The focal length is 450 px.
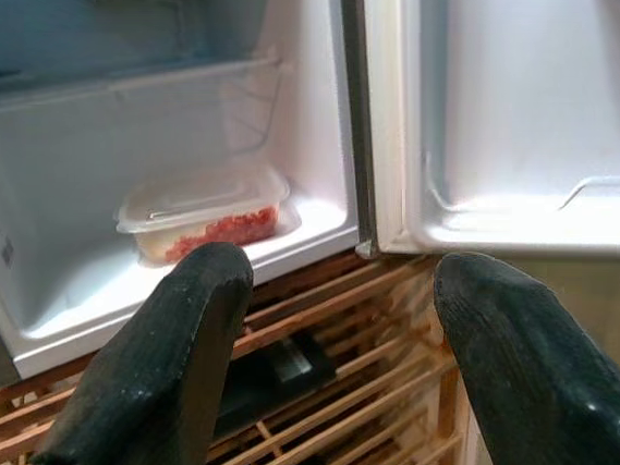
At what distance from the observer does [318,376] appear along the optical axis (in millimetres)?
576

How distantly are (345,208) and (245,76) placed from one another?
0.215 meters

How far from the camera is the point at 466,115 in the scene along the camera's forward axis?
0.372 m

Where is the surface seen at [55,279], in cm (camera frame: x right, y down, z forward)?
(-26.6, 4.9, 45.7)

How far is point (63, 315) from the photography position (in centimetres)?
40.2

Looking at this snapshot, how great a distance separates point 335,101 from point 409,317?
1.396 ft

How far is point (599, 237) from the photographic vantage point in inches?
12.64

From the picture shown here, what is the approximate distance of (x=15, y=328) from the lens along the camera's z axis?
1.234 feet

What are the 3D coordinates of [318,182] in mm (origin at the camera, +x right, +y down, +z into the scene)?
(10, -60, 527)

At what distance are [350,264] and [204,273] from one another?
1.407ft

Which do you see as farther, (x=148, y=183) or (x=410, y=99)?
(x=148, y=183)

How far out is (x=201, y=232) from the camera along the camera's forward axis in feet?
1.503

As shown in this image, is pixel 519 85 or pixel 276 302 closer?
pixel 519 85

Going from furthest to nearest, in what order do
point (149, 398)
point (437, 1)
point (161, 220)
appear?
1. point (161, 220)
2. point (437, 1)
3. point (149, 398)

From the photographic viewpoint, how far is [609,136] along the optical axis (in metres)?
0.337

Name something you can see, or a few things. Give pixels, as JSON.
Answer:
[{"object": "clear lidded container", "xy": [207, 211]}]

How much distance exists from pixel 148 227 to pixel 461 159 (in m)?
0.306

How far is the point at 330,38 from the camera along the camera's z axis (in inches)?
16.08
